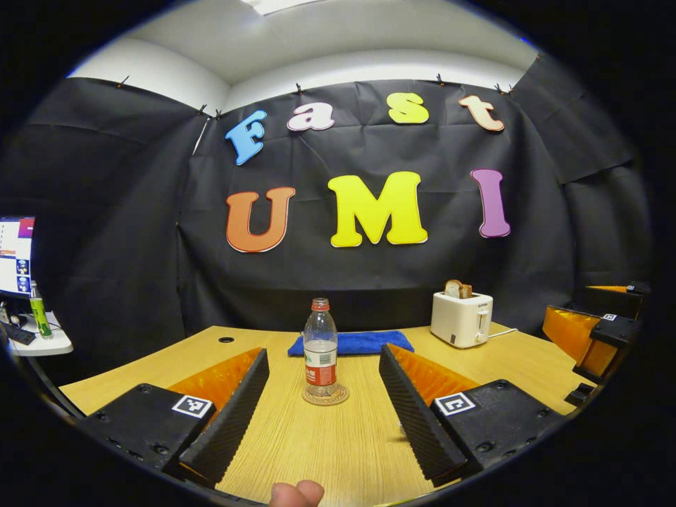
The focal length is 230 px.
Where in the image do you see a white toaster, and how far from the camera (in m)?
(461,318), 0.484 m

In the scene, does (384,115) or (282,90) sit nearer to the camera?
(384,115)

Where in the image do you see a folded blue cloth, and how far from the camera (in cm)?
[358,342], 56.9 cm

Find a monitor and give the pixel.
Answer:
[8, 253]

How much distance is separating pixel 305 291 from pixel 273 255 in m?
0.184

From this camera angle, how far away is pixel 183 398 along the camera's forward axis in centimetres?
5.7

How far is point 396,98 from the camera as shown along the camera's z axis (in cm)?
80.9

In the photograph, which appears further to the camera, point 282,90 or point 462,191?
point 282,90

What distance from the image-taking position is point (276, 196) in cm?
81.2

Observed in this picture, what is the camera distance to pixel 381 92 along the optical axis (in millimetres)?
827

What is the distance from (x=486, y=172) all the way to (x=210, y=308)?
1.308 metres

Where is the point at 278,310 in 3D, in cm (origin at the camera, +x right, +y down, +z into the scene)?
(-21.2, 23.1, 76.3)

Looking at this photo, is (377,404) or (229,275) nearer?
(377,404)

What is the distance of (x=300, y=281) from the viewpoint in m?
0.749

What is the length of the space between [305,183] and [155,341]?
93.8 cm

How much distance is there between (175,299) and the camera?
741 mm

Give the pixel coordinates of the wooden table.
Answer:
(336, 451)

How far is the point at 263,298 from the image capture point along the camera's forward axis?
2.506 feet

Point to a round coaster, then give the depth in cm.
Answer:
[325, 396], 31.8 cm

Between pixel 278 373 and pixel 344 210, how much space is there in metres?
0.603

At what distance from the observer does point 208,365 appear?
1.352 ft

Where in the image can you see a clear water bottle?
(320, 348)

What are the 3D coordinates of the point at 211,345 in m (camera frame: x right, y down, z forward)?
(-0.381, 0.317, 0.552)
